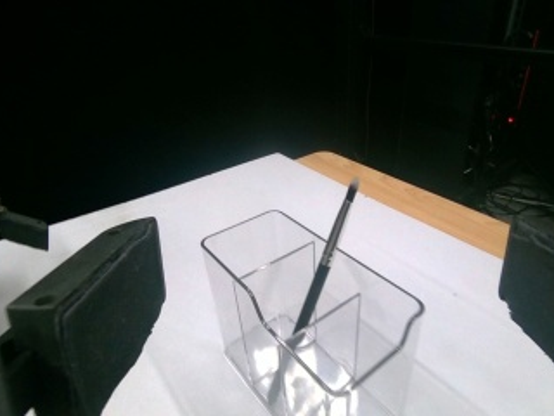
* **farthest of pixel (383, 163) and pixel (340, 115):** pixel (383, 163)
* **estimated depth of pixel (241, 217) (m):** 0.46
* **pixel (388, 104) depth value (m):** 1.52
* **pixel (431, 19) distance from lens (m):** 1.33
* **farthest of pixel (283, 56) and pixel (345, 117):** pixel (345, 117)
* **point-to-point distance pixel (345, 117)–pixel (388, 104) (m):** 0.26
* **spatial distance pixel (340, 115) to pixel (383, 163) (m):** 0.41
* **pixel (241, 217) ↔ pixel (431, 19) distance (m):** 1.27
